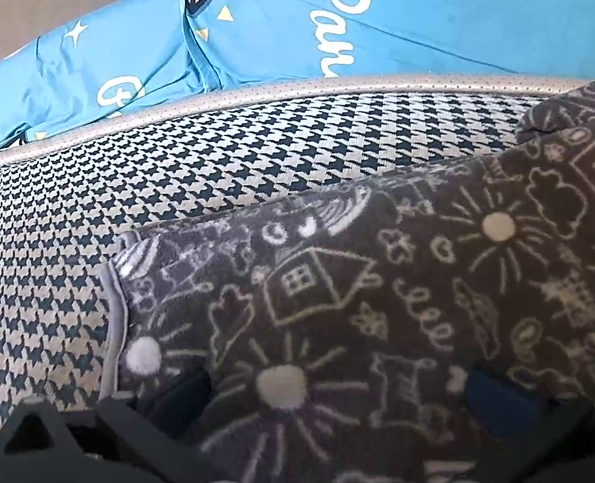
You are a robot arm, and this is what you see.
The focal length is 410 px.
Estimate depth: the houndstooth cushion seen at (33, 270). I need it in centimetres. Reply in plain English.
The camera is 28.7 cm from the houndstooth cushion seen at (33, 270).
Estimate depth: the grey fleece garment seen at (445, 270). I need it in centimetres. Reply in plain English.
The camera is 16.3 cm from the grey fleece garment seen at (445, 270).
Estimate depth: pixel (430, 23). I need it in centimetres. Reply in plain English.
The camera is 38.3 cm from pixel (430, 23).
Estimate depth: the blue sheet seen at (389, 24). I need it in centimetres. Reply in plain English.
The camera is 39.3 cm from the blue sheet seen at (389, 24).
Estimate depth: pixel (388, 194). I need it in centimetres. Reply in plain English.
The camera is 19.6 cm from pixel (388, 194).
